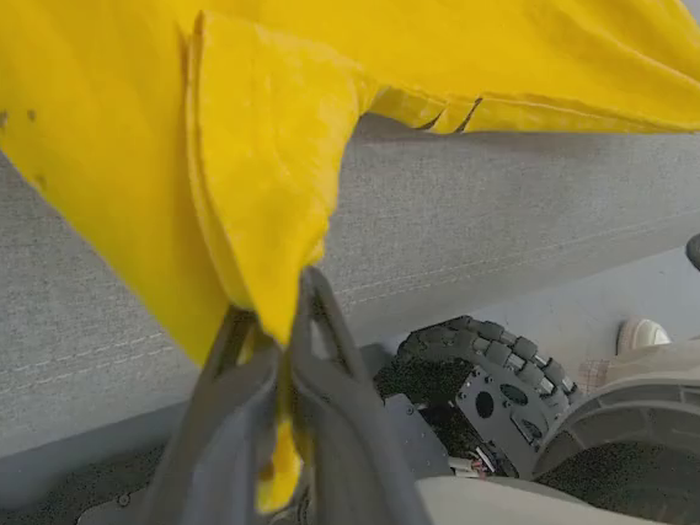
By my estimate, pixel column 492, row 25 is 300 mm from the camera.
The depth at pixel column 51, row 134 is 130 mm.
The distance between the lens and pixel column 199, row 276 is 124 mm.
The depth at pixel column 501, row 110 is 288 mm.
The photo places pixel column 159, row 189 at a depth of 127 mm.
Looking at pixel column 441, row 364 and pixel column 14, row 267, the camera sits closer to pixel column 14, row 267.
